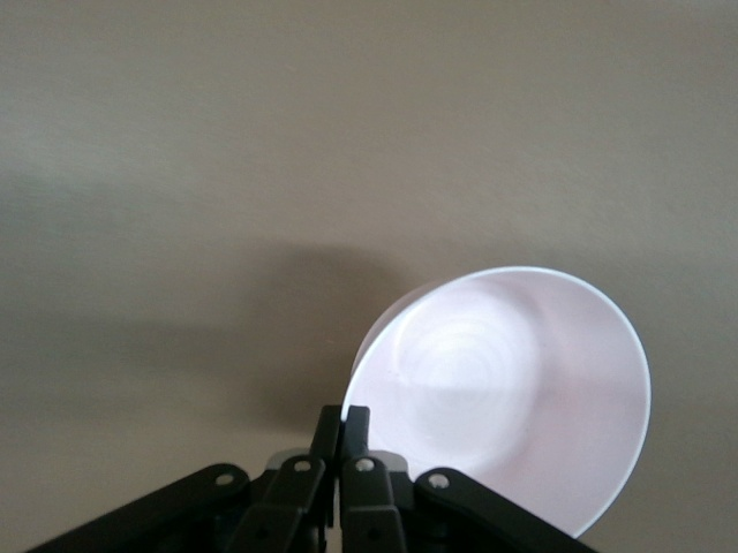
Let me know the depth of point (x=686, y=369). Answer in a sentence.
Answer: In this image, the depth of point (x=686, y=369) is roughly 29.7 cm.
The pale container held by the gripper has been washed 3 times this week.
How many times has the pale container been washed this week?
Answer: 3 times
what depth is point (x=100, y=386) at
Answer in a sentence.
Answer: The picture puts point (x=100, y=386) at a depth of 25.6 cm.
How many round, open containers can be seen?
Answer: There is one round, open container.
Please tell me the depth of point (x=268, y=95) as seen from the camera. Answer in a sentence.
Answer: The camera depth at point (x=268, y=95) is 24.6 cm.
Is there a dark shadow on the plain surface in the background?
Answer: Yes, there is a dark shadow on the surface.
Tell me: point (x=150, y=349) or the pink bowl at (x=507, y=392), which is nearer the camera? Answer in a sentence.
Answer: Looking at point (x=150, y=349) and the pink bowl at (x=507, y=392), what sits nearer the lens is the pink bowl at (x=507, y=392).
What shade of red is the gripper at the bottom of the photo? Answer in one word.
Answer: Black
